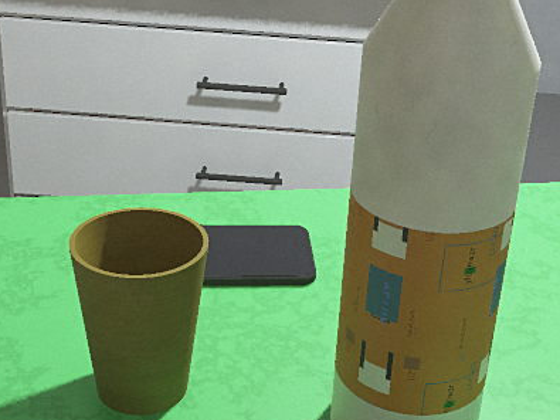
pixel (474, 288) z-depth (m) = 0.537
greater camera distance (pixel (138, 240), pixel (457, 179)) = pixel (138, 240)
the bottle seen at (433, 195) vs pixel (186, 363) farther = pixel (186, 363)
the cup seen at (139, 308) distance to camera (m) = 0.575
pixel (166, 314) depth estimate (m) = 0.583
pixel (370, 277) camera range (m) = 0.544
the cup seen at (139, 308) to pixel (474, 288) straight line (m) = 0.181
